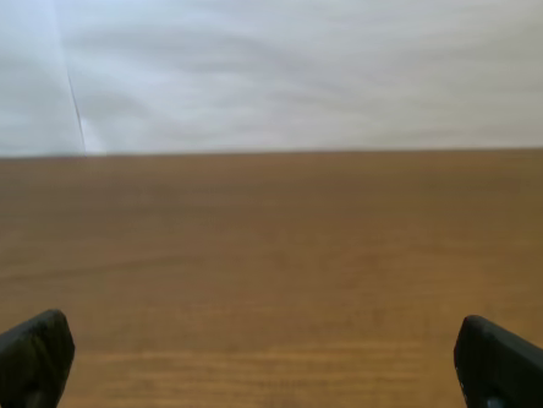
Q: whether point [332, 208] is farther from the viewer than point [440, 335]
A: Yes
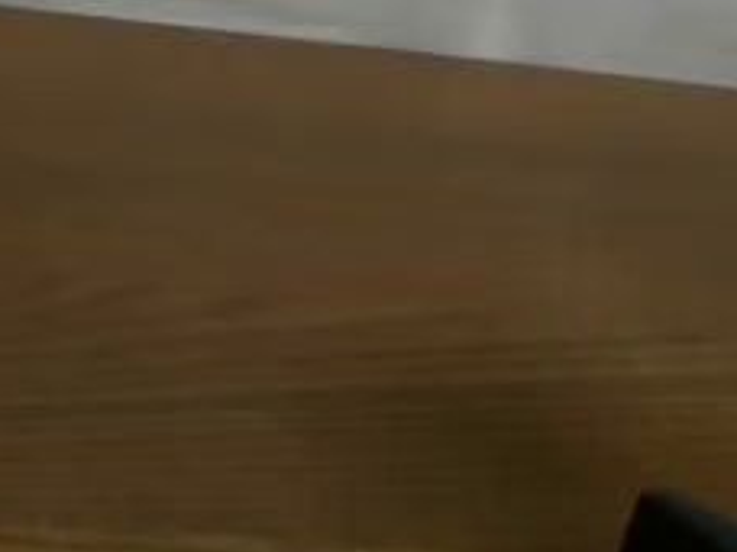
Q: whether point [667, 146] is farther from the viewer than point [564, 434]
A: Yes
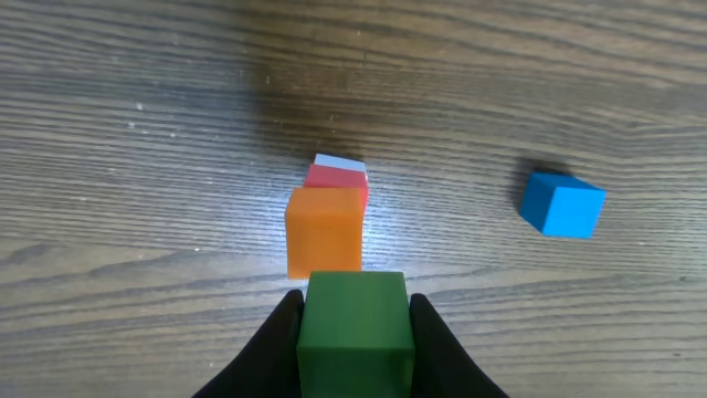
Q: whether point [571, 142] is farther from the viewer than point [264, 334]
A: Yes
